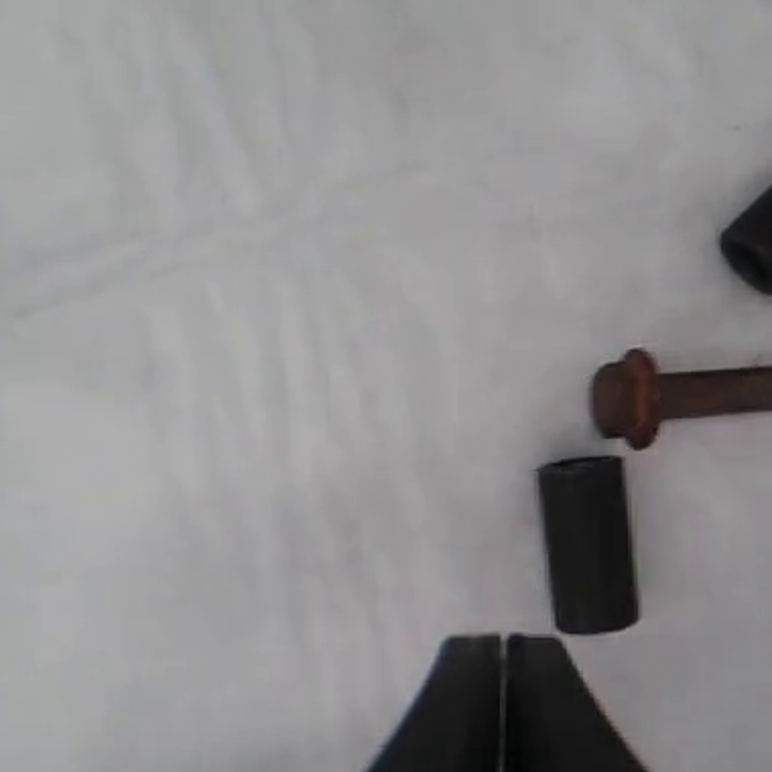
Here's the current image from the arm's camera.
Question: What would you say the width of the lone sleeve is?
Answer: 1.7 cm.

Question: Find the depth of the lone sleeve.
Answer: 18.3 cm.

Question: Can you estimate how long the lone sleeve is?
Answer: 3.4 cm.

